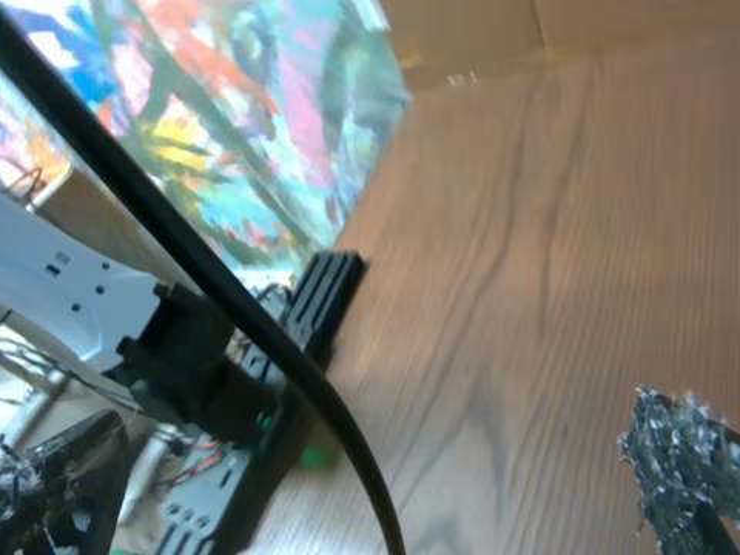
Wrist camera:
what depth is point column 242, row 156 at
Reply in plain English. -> The distance between the lens and point column 242, row 156 is 1.106 m.
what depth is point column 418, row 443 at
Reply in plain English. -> The distance between the lens and point column 418, row 443 is 0.390 m.
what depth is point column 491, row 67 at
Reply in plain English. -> The distance between the lens and point column 491, row 67 is 0.708 m.
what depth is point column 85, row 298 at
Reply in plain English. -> The distance between the lens and point column 85, row 298 is 0.336 m.
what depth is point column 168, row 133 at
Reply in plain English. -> The distance between the lens and point column 168, row 133 is 1.155 m.
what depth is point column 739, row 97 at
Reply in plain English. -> The distance between the lens and point column 739, row 97 is 0.473 m.
